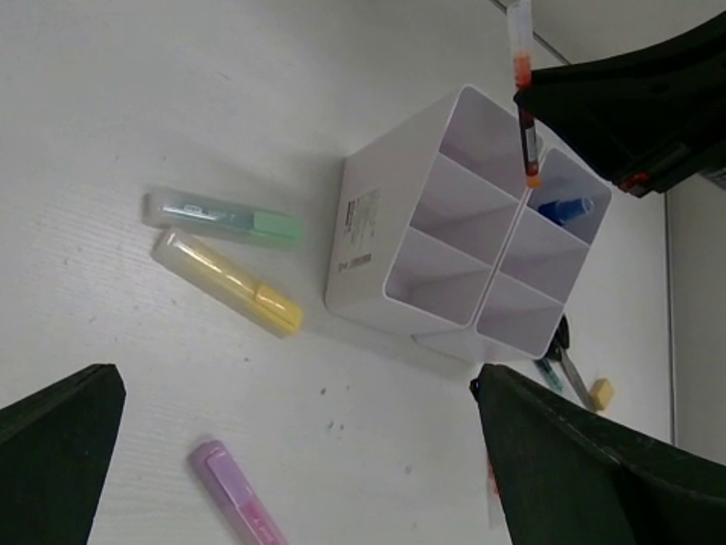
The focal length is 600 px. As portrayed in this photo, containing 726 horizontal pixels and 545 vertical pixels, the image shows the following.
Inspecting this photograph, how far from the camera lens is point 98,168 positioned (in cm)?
37.6

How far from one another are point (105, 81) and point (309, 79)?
0.576 feet

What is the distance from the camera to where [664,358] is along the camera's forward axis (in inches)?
32.56

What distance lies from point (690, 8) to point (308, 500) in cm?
70.3

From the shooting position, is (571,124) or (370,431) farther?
(370,431)

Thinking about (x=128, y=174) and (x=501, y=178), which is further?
(x=501, y=178)

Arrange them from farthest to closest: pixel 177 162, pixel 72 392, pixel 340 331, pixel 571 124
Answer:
pixel 340 331 > pixel 177 162 > pixel 571 124 > pixel 72 392

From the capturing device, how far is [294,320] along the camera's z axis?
1.425 ft

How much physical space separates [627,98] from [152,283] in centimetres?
30.8

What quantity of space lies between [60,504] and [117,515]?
269 millimetres

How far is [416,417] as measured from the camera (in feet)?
1.678

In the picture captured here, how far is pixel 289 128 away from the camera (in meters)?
0.485

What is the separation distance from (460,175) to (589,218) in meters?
0.154

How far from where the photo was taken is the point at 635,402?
2.474 feet

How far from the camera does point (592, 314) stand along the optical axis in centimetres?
72.9

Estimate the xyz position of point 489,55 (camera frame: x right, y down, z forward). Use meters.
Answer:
(0.140, -0.241, 0.690)

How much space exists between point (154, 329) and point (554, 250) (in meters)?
0.346

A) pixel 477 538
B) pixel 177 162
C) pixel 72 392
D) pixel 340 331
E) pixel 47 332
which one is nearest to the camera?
pixel 72 392

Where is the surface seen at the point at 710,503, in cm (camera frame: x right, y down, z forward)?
(3.7, 2.5, 6.5)

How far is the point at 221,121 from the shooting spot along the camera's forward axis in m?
0.444

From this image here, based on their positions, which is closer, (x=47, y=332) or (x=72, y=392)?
(x=72, y=392)

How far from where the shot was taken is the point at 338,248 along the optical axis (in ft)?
1.571

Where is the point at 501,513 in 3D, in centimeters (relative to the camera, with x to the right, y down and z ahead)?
(13.1, 22.8, 55.8)
